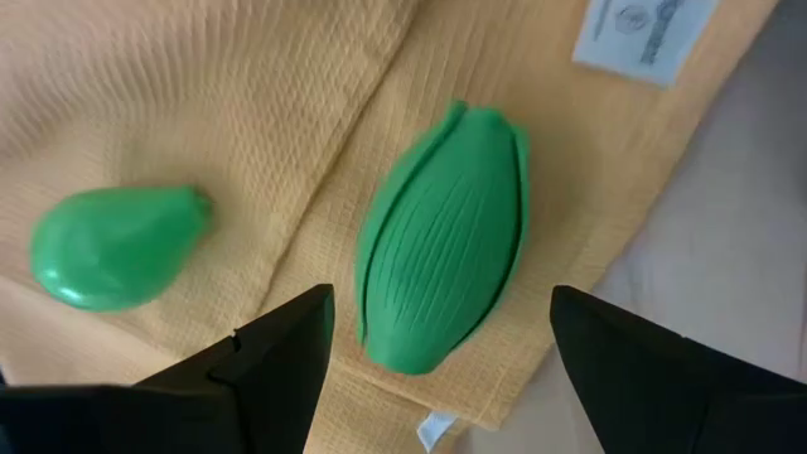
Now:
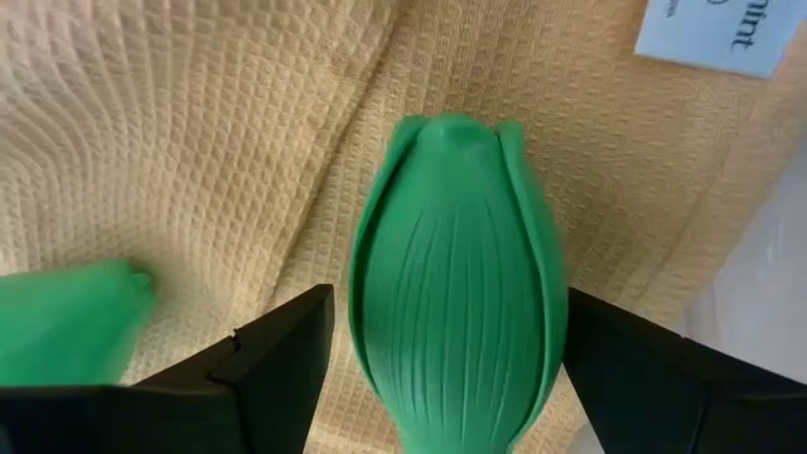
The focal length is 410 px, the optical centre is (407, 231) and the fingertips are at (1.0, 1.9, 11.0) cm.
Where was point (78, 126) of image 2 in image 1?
[181, 77]
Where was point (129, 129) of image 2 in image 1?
[214, 84]
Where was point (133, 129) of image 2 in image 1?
[217, 84]
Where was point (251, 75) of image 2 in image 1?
[308, 52]
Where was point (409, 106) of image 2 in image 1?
[414, 86]
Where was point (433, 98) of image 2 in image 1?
[432, 82]
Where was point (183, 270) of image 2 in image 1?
[234, 199]
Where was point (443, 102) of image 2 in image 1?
[439, 85]
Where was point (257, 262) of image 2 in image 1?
[291, 198]
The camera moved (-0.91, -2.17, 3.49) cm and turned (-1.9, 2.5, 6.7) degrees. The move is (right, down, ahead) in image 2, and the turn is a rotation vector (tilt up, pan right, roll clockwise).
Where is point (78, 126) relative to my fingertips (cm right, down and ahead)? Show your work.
Same point in image 1: (181, 77)
Lens distortion: small
Corrected for the turn = (181, 77) rotated by (1.9, -2.5, -6.7) degrees = (136, 87)
Parallax in x = 136 − 78 = 58 px
Pixels from centre = 136 − 407 = -271 px
Depth = (focal length × move right − pixels from centre × move ahead) ÷ parallax = (410 × (-0.91) − (-271) × 3.49) ÷ 58 = (-373.1 − (-945.79)) ÷ 58 = 572.69 ÷ 58 = 9.9 cm
Right of the camera = (x − centre x) × depth ÷ focal length = (78 − 407) × 9.9 ÷ 410 = -7.9 cm
Down from the camera = (y − centre y) × depth ÷ focal length = (126 − 231) × 9.9 ÷ 410 = -2.5 cm
From the fingertips = (right, down, depth) − fingertips = (-7.9, -2.5, 9.9) − (1.0, 1.9, 11.0) = (-8.9, -4.4, -1.1) cm
If I closed now, would that point be between the fingertips? no
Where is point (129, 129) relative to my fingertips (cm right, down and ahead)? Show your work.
Same point in image 1: (214, 84)
Lens distortion: small
Corrected for the turn = (214, 84) rotated by (1.9, -2.5, -6.7) degrees = (172, 90)
Parallax in x = 172 − 129 = 43 px
Pixels from centre = 172 − 407 = -235 px
Depth = (focal length × move right − pixels from centre × move ahead) ÷ parallax = (410 × (-0.91) − (-235) × 3.49) ÷ 43 = (-373.1 − (-820.15)) ÷ 43 = 447.05 ÷ 43 = 10.4 cm
Right of the camera = (x − centre x) × depth ÷ focal length = (129 − 407) × 10.4 ÷ 410 = -7.1 cm
Down from the camera = (y − centre y) × depth ÷ focal length = (129 − 231) × 10.4 ÷ 410 = -2.6 cm
From the fingertips = (right, down, depth) − fingertips = (-7.1, -2.6, 10.4) − (1.0, 1.9, 11.0) = (-8.1, -4.5, -0.6) cm
If I closed now, would that point be between the fingertips? no
